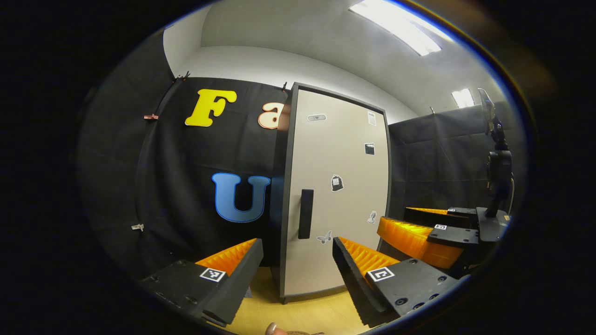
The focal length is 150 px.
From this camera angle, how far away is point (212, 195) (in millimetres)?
695

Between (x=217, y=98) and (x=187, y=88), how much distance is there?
11.71 inches

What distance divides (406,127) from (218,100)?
5.289ft

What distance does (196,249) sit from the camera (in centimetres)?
60.2

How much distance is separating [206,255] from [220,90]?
120.5 centimetres

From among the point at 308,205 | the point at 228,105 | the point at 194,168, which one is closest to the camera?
the point at 308,205

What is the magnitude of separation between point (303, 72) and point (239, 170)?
1292mm

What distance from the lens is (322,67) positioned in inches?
54.55

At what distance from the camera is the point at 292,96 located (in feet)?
1.341

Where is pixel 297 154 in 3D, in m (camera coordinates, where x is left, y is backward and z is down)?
(-0.001, -0.388, -0.045)

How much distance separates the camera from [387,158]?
47.0 centimetres

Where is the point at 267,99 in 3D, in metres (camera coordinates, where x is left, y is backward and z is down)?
(0.200, -0.909, -0.543)

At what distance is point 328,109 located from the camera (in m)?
0.432

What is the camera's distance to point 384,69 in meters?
1.381

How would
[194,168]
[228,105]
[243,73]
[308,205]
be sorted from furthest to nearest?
[243,73] > [228,105] > [194,168] > [308,205]

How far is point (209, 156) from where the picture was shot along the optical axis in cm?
71.6

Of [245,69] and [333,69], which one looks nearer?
[245,69]

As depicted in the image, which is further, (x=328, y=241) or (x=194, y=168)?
(x=194, y=168)

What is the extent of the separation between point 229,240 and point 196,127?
0.760 m

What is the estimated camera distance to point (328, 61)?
1522 millimetres

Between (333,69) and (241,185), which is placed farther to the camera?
(333,69)

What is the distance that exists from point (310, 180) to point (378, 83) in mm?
2483

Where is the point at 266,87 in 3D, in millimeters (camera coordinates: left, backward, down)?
(223, -921, -683)
